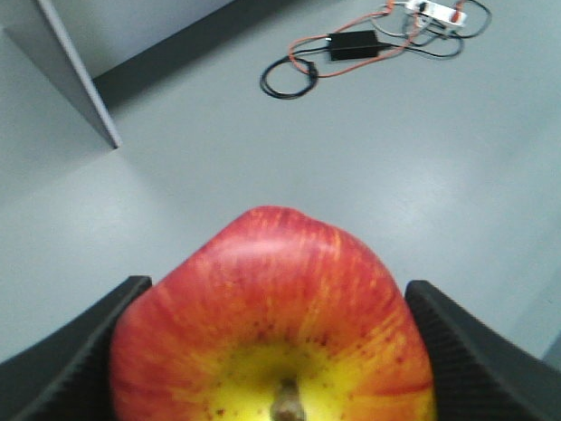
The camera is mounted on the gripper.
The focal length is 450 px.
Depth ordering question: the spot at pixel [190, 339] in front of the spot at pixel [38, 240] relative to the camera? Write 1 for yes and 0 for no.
1
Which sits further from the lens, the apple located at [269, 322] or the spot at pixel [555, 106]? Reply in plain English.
Of the spot at pixel [555, 106] and the apple located at [269, 322], the one farther from the camera is the spot at pixel [555, 106].
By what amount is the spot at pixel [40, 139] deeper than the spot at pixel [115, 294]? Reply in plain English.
From the viewpoint, the spot at pixel [40, 139] is farther than the spot at pixel [115, 294] by approximately 1.303 m.
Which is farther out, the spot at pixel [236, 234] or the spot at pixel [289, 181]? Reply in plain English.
Between the spot at pixel [289, 181] and the spot at pixel [236, 234], the one that lies farther from the camera is the spot at pixel [289, 181].
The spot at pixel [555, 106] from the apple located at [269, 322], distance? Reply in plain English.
Between the spot at pixel [555, 106] and the apple located at [269, 322], the distance is 1.718 m.
